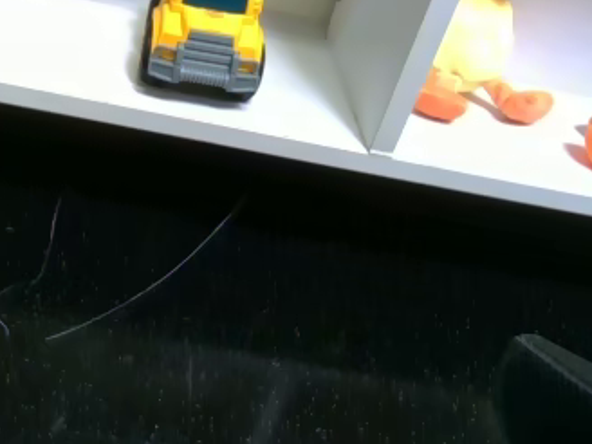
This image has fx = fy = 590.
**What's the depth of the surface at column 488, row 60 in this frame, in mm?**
The camera is 365 mm from the surface at column 488, row 60.

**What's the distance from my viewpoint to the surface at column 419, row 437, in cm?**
Roughly 29.6 cm from the viewpoint.

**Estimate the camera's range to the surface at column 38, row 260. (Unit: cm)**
I'd estimate 30.7 cm.

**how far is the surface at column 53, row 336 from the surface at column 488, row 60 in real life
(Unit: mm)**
About 289 mm apart.

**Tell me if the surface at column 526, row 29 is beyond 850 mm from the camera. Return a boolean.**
False

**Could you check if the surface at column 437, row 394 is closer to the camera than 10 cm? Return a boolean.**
False

